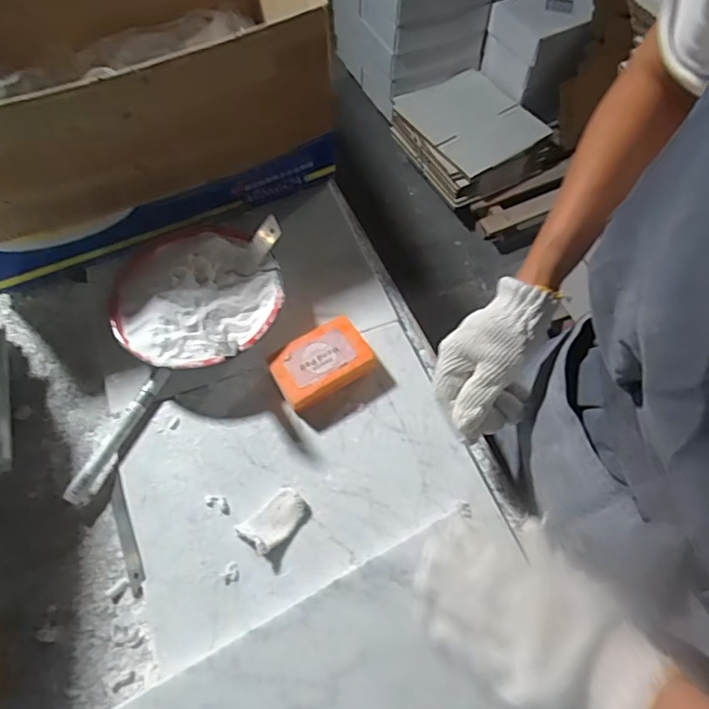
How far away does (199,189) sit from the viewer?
1.852 ft

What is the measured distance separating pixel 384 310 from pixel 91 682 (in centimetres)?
41.8

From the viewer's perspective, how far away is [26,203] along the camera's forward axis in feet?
1.624

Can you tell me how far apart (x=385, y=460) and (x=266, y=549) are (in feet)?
0.421

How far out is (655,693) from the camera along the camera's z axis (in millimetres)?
326

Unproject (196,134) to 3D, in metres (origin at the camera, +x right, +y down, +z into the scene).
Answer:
(-0.154, -0.214, 0.504)

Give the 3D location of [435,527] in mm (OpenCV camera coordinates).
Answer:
(68, 144, 430)

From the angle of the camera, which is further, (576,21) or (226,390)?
(576,21)

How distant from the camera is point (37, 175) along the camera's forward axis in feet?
1.558

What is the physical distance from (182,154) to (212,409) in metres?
0.256

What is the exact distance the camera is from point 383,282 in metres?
0.586

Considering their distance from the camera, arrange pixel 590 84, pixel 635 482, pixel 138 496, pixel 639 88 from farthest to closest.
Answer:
pixel 590 84
pixel 138 496
pixel 639 88
pixel 635 482

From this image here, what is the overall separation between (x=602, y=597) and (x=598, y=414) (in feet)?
0.429

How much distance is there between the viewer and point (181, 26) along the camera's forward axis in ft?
2.221

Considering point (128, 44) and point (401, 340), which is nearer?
point (401, 340)

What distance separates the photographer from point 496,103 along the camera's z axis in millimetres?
1616

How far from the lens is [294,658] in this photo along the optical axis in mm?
383

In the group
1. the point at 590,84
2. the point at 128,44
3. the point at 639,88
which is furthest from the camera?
the point at 590,84

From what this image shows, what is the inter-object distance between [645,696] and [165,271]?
518mm

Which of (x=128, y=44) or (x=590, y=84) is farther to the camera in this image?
(x=590, y=84)

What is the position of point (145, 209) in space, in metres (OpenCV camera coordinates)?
(-0.225, -0.156, 0.555)

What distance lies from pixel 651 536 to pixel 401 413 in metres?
0.229

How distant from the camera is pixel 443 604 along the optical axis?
15.43 inches
